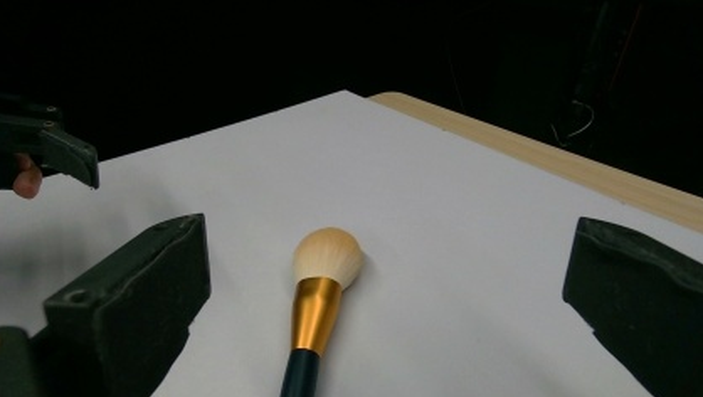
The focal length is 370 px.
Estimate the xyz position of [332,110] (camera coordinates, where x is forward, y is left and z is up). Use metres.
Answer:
(0.507, 0.027, 0.122)

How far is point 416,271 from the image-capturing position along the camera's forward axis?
0.257 meters

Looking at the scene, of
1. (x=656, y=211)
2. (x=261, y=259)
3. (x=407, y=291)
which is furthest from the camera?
(x=656, y=211)

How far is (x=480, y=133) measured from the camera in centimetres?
47.1

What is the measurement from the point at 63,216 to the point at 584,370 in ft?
1.374

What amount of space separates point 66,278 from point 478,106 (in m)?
1.300

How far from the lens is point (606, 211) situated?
30.0 centimetres

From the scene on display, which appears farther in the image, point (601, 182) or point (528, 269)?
point (601, 182)

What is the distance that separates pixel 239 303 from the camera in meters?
0.242

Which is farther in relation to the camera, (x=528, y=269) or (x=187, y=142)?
(x=187, y=142)

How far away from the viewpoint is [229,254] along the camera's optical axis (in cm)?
28.0

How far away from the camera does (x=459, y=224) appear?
0.297 meters

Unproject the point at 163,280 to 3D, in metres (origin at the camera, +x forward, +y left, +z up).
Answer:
(0.062, 0.032, -0.014)

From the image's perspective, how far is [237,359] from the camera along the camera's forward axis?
0.209 meters

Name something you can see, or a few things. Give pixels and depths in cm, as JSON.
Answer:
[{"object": "brush", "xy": [320, 295], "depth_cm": 21.6}]

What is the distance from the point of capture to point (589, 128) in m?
1.374

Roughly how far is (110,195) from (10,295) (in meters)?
0.123

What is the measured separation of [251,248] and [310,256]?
71mm
